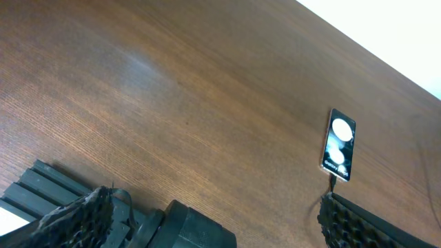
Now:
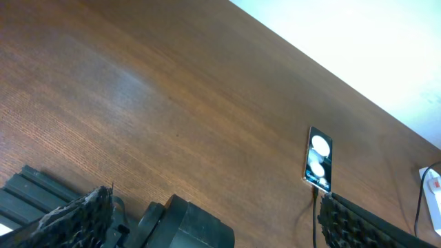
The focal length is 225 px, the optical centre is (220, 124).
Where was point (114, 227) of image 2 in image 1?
[122, 221]
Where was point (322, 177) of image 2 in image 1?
[342, 164]
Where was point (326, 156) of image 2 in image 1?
[348, 141]
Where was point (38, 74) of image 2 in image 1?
[44, 63]
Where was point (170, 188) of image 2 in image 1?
[179, 178]
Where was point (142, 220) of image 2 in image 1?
[140, 229]
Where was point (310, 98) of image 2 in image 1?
[333, 76]
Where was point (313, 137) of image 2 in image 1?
[334, 120]
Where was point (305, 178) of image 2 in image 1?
[322, 166]
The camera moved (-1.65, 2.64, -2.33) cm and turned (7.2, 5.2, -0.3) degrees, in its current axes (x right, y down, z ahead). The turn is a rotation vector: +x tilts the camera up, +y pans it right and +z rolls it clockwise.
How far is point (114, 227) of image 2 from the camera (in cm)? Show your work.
Match in image 1: (122, 221)
Lens distortion: small
With the camera's turn undone = (122, 221) rotated by (-7.2, -5.2, 0.3) degrees = (88, 262)
Parallax in y = 262 − 227 = 35 px
Pixels from centre = 262 − 124 = 138 px
Depth = (focal length × move down − pixels from centre × move ahead) ÷ parallax = (225 × 2.64 − 138 × (-2.33)) ÷ 35 = (594 − (-321.54)) ÷ 35 = 915.54 ÷ 35 = 26.2 cm
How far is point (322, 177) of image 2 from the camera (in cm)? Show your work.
Match in image 1: (342, 164)
Lens distortion: small
With the camera's turn undone = (342, 164) rotated by (-7.2, -5.2, 0.3) degrees = (320, 192)
Parallax in y = 192 − 177 = 15 px
Pixels from centre = 192 − 124 = 68 px
Depth = (focal length × move down − pixels from centre × move ahead) ÷ parallax = (225 × 2.64 − 68 × (-2.33)) ÷ 15 = (594 − (-158.44)) ÷ 15 = 752.44 ÷ 15 = 50.2 cm
